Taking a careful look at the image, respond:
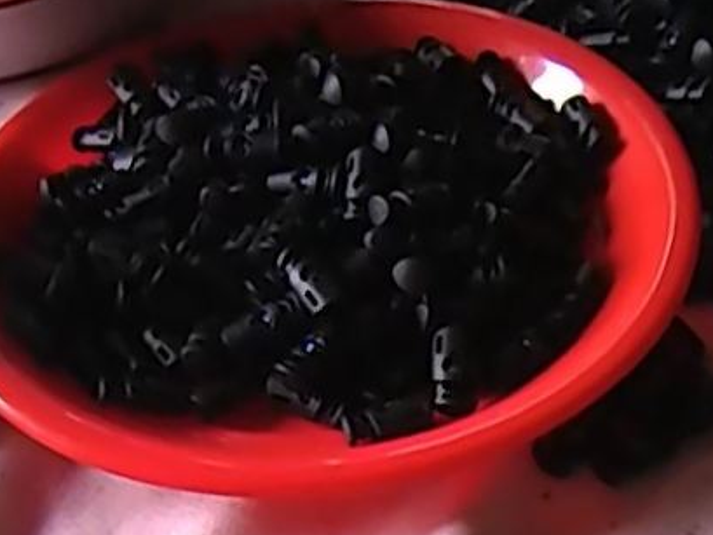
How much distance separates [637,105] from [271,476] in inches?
8.00

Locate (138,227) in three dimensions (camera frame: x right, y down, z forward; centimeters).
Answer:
(-7.5, -1.4, 37.2)

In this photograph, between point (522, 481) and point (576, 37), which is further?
point (576, 37)

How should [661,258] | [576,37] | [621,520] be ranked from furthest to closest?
[576,37] > [661,258] > [621,520]

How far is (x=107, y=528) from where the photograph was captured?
31.6 cm

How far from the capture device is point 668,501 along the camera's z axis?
31.0 centimetres

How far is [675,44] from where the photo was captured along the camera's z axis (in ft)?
1.407

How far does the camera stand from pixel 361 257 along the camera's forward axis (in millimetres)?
347

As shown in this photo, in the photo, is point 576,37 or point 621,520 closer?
point 621,520

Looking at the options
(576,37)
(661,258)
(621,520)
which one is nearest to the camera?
(621,520)

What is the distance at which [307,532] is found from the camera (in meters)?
0.307

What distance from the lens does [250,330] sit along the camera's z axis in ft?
1.109

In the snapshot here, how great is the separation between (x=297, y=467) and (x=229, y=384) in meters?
0.036

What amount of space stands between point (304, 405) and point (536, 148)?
5.37 inches

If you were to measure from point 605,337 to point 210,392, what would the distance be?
0.411ft

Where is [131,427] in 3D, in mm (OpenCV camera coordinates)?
(-69, 49, 324)

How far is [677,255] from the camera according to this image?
0.349 meters

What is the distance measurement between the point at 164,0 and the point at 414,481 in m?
0.275

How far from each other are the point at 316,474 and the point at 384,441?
0.075 ft

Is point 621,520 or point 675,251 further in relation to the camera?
point 675,251

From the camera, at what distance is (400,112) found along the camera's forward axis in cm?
39.0

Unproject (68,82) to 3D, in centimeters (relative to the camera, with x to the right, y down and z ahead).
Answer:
(-11.4, -7.3, 43.2)

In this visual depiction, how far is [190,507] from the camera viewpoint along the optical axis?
12.52 inches
